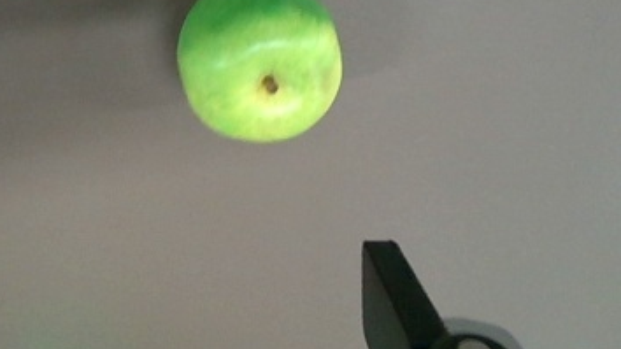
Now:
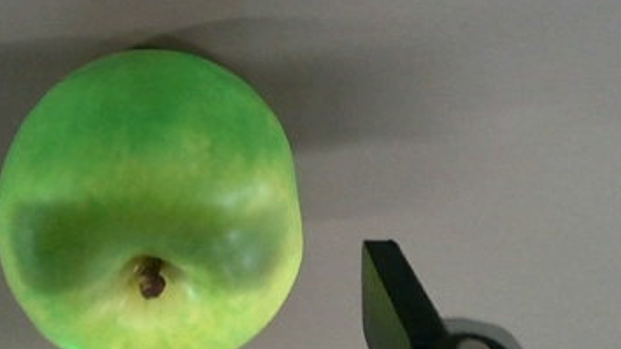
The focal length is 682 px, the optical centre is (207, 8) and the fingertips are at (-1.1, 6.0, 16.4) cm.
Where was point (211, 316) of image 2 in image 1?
[301, 103]
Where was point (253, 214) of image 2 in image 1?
[320, 51]
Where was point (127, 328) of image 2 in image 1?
[258, 112]
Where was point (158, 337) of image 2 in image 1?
[274, 117]
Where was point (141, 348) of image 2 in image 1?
[265, 123]
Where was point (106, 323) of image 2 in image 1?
[248, 110]
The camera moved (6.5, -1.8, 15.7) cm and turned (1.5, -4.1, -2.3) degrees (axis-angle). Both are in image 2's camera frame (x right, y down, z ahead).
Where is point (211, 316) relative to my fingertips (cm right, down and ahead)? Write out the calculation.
Match in image 1: (301, 103)
Lens distortion: small
Without the rotation = (301, 103) rotated by (-1.5, 4.1, 2.3) degrees = (347, 127)
Shift in y = 127 - 316 = -189 px
Pixels from centre = 127 - 8 = 119 px
Depth = (focal length * move down - pixels from centre * move ahead) / shift = (682 * (-1.8) - 119 * 15.7) / (-189) = (-1227.6 - 1868.3) / (-189) = -3095.9 / (-189) = 16.4 cm
Right of the camera = (x - centre x) * depth / focal length = (211 - 207) * 16.4 / 682 = 0.1 cm
Down from the camera = (y - centre y) * depth / focal length = (316 - 8) * 16.4 / 682 = 7.4 cm
From the fingertips = (right, down, depth) - fingertips = (0.1, 7.4, 16.4) - (-1.1, 6.0, 16.4) = (1.2, 1.4, 0.0) cm
Is that point where the fingertips would close? maybe
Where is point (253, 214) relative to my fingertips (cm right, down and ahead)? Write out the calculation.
Match in image 1: (320, 51)
Lens distortion: small
Without the rotation = (320, 51) rotated by (-1.5, 4.1, 2.3) degrees = (369, 75)
Shift in y = 75 - 214 = -139 px
Pixels from centre = 75 - 8 = 67 px
Depth = (focal length * move down - pixels from centre * move ahead) / shift = (682 * (-1.8) - 67 * 15.7) / (-139) = (-1227.6 - 1051.9) / (-139) = -2279.5 / (-139) = 16.4 cm
Right of the camera = (x - centre x) * depth / focal length = (253 - 207) * 16.4 / 682 = 1.1 cm
Down from the camera = (y - centre y) * depth / focal length = (214 - 8) * 16.4 / 682 = 5.0 cm
From the fingertips = (right, down, depth) - fingertips = (1.1, 5.0, 16.4) - (-1.1, 6.0, 16.4) = (2.2, -1.0, 0.0) cm
Is that point where the fingertips would close? maybe
